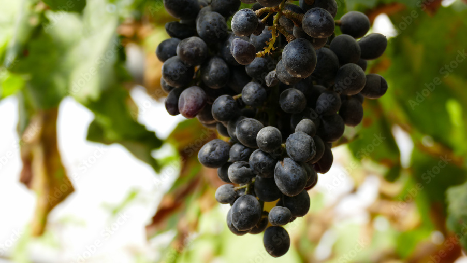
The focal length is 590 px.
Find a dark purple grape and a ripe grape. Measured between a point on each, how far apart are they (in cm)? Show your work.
Dark purple grape: at (290, 177), depth ~ 29.5 cm
Ripe grape: at (246, 212), depth ~ 30.5 cm
Offset in the image plane ~ 2.9 cm
Depth offset = 30.5 - 29.5 = 1.0 cm
Distance = sqrt(offset in the image plane**2 + depth offset**2) = sqrt(2.9**2 + 1.0**2) = 3.1 cm
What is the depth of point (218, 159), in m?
0.327
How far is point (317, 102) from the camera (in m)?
0.325
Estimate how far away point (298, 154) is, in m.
0.297
